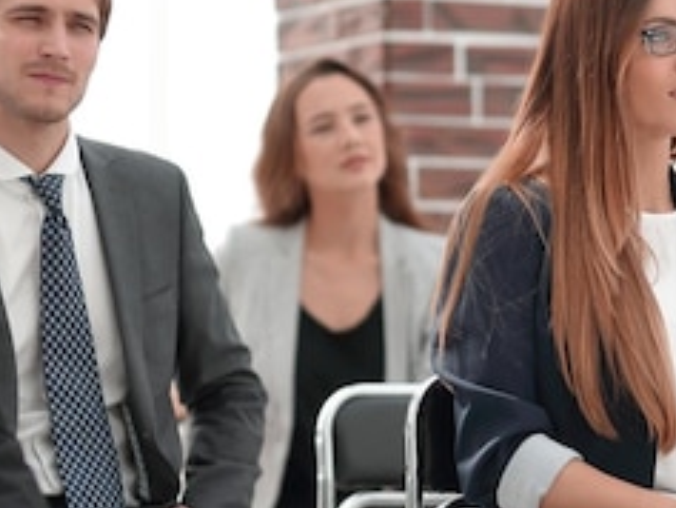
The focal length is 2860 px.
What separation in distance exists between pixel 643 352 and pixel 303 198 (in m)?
1.82

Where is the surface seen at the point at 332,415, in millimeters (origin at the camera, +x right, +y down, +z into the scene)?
(-8, 225, 3991)

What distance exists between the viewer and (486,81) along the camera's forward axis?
5.18m

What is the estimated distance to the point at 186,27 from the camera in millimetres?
7494

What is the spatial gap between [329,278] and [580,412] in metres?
1.69

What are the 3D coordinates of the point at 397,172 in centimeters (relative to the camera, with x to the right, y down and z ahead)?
(10, -14, 497)

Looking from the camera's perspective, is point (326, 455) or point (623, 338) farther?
point (326, 455)

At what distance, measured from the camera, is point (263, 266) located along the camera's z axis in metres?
4.85

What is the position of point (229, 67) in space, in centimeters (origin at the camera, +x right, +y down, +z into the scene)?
(-28, -49, 752)

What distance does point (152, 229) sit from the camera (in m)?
3.53

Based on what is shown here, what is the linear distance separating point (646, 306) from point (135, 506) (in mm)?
669

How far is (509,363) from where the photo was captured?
322 centimetres

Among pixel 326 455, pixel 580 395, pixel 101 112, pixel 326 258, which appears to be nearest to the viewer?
pixel 580 395

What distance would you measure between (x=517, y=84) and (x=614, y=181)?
1.91 metres

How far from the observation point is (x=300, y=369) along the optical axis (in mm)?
4765

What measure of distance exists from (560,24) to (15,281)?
0.71 meters

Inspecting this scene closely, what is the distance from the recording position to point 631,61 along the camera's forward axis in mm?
3336

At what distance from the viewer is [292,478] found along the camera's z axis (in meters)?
4.65

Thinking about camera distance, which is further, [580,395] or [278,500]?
[278,500]

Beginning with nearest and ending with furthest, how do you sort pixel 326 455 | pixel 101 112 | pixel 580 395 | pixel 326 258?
1. pixel 580 395
2. pixel 326 455
3. pixel 326 258
4. pixel 101 112

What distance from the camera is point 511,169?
3.37 m

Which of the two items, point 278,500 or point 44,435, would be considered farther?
point 278,500

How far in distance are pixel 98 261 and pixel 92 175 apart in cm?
11
